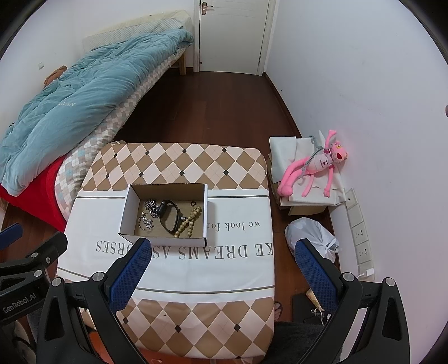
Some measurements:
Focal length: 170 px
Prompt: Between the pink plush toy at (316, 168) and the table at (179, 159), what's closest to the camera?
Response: the table

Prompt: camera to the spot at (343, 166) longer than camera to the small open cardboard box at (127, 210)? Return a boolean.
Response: true

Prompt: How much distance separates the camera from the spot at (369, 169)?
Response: 53.0 cm

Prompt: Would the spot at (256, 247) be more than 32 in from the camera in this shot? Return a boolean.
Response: false

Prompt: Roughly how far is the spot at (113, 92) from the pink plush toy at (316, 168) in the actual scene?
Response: 101.8 cm

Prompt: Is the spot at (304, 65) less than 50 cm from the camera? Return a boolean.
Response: false

